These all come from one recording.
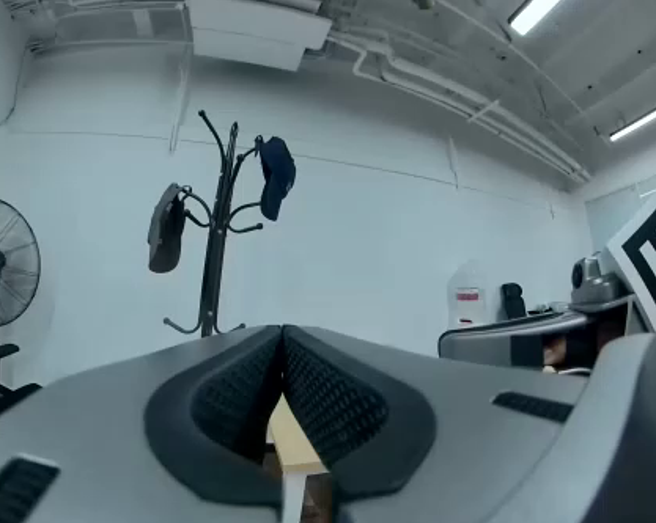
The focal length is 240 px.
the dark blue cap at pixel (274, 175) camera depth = 0.68 m.
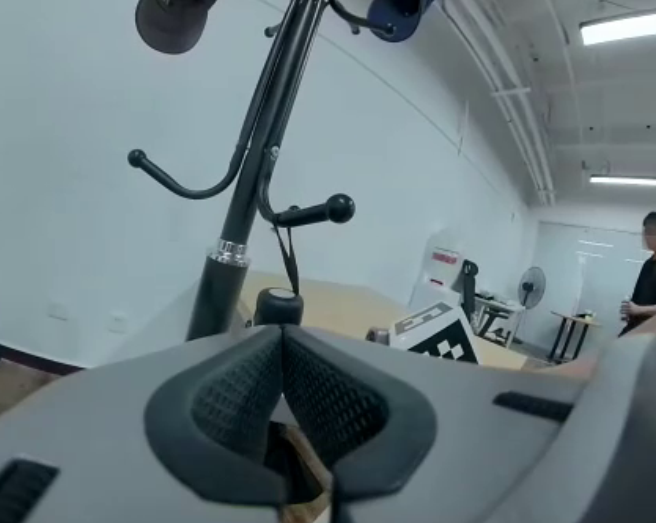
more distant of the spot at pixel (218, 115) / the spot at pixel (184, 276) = The spot at pixel (184, 276).
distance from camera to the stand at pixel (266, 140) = 0.23 m.
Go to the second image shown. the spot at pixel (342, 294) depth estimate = 1.35 m.
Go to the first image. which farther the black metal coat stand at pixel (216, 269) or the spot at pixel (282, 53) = The spot at pixel (282, 53).
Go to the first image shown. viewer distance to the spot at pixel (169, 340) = 1.32 m.
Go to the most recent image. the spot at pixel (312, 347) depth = 0.09 m.
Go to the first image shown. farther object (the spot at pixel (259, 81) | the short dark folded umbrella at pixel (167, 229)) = The spot at pixel (259, 81).
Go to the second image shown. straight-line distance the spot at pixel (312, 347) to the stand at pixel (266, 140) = 0.22 m.
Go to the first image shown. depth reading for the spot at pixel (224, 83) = 1.50 m.
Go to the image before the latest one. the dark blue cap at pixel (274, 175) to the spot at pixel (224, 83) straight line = 1.61 m.
